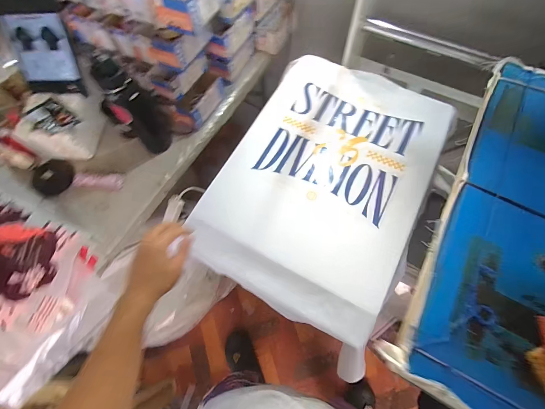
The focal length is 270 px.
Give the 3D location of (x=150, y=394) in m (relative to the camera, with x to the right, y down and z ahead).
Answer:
(-0.525, 0.820, 1.154)

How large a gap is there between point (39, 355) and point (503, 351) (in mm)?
925

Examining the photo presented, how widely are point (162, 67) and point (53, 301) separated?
59.9 centimetres

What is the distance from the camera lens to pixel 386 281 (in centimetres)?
48.6

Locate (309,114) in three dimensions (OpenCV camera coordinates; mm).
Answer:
(89, -215, 641)

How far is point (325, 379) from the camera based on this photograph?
4.072 ft

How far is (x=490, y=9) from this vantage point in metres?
0.680

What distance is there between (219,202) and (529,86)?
0.633 metres

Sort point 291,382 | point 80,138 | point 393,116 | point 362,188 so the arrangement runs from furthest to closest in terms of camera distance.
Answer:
point 291,382 > point 80,138 > point 393,116 > point 362,188

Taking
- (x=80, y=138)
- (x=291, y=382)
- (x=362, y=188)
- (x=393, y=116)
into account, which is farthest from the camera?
(x=291, y=382)

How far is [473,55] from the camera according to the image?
0.614 meters

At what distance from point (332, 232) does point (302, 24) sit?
29.71 inches

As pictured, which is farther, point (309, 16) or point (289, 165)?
point (309, 16)

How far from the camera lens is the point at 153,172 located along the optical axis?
757 mm

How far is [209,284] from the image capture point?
36.81 inches

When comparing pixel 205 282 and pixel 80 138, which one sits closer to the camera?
pixel 80 138

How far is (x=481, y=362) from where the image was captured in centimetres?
32.6

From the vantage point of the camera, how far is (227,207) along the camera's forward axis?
0.552 m

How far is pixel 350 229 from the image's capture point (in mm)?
532

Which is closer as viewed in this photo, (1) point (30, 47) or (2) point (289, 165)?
(2) point (289, 165)

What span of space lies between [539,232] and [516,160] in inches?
4.91

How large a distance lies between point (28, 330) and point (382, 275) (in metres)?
0.733

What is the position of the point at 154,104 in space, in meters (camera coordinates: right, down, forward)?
(-0.328, -0.278, 0.745)
